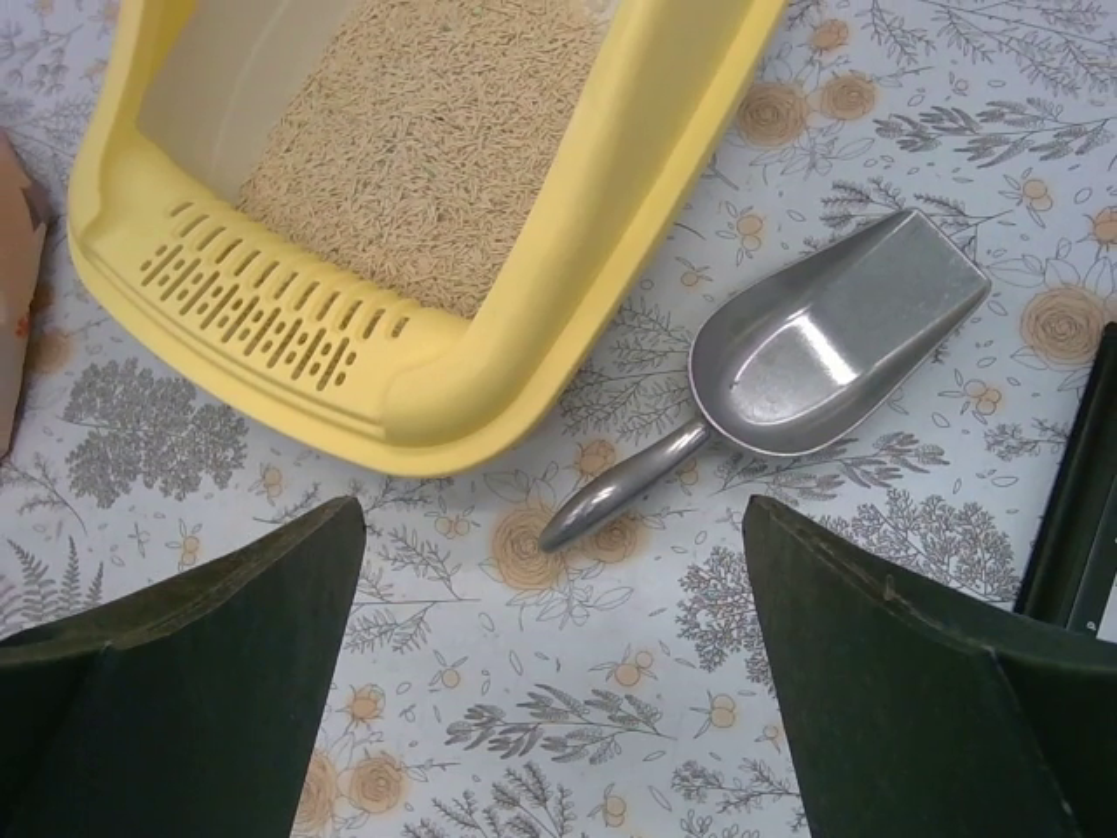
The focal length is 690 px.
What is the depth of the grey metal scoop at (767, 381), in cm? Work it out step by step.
Real span ≈ 23.7 cm
Opposite edges: (545, 548), (951, 244)
Apparent span = √((951 − 545)² + (548 − 244)²) = 507 px
Depth = focal length × real span / apparent span = 690 × 23.7 / 507 = 32.3 cm
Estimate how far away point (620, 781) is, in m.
0.32
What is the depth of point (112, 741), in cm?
6.7
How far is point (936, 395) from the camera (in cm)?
32.9
